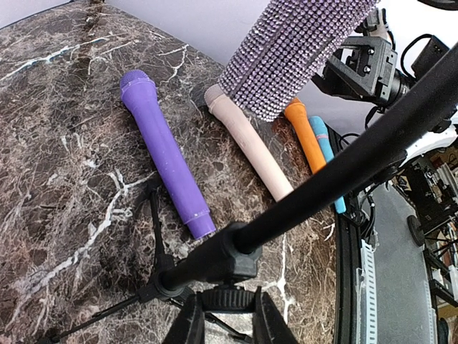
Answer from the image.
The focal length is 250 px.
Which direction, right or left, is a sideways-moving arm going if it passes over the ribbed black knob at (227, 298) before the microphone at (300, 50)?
Right.
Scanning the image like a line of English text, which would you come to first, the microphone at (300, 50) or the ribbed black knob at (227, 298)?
The ribbed black knob.
